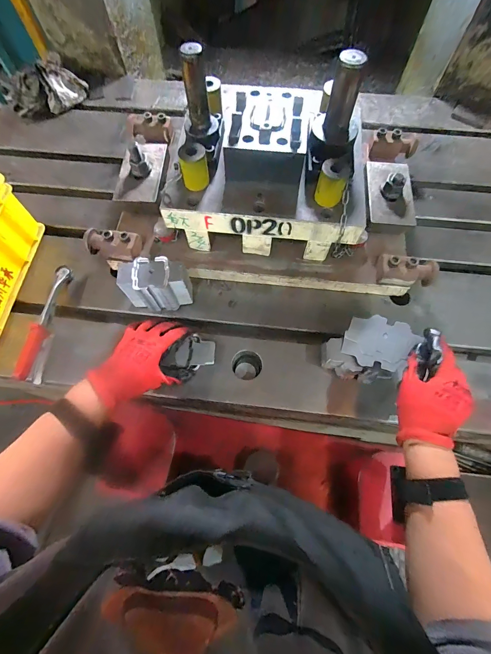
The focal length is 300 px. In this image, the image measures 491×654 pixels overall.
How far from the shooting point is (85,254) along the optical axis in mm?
577

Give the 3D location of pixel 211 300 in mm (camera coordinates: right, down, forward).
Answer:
(-63, -48, 559)

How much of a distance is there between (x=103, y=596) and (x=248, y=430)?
391 millimetres

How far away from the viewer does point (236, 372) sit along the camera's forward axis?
55.1 cm

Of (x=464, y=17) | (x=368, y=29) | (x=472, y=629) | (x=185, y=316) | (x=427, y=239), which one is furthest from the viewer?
(x=368, y=29)

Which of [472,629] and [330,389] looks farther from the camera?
[330,389]

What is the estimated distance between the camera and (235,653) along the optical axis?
6.33 inches

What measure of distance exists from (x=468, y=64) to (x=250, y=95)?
0.720 metres

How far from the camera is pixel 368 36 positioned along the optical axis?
1.528m

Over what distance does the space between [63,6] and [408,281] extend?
42.32 inches

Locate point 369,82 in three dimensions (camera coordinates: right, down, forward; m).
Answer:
(0.548, -1.083, 1.342)

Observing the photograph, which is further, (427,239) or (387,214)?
(427,239)

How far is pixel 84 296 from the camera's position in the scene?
1.874ft

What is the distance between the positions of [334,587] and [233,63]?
1.870 m

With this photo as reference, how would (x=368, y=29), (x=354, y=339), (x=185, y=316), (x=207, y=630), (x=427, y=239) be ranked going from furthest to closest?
1. (x=368, y=29)
2. (x=427, y=239)
3. (x=185, y=316)
4. (x=354, y=339)
5. (x=207, y=630)

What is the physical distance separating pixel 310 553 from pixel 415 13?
2.139 metres

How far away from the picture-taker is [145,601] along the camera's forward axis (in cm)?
17.6

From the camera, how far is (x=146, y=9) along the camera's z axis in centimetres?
95.5

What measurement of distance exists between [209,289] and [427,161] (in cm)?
61.5

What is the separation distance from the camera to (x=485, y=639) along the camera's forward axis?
26.0 cm

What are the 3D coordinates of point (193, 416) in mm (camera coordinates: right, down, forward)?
(-88, 152, 516)

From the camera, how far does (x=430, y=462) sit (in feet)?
1.168

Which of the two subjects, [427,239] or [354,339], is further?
[427,239]
